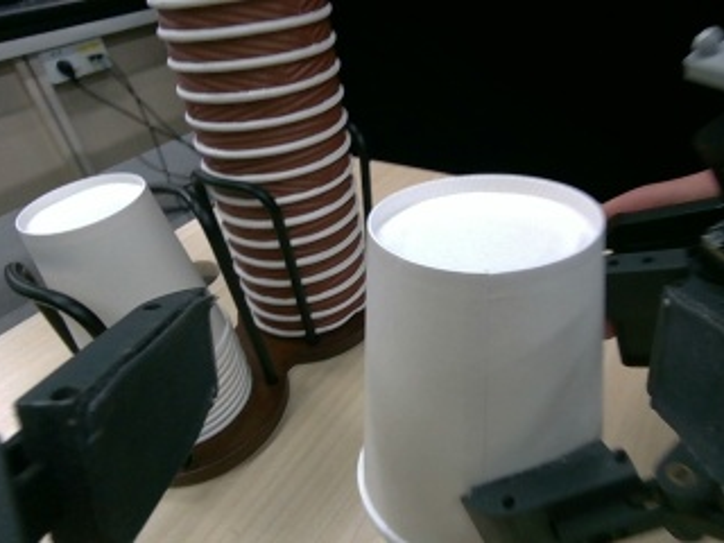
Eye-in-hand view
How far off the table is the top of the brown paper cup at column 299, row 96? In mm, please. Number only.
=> 168
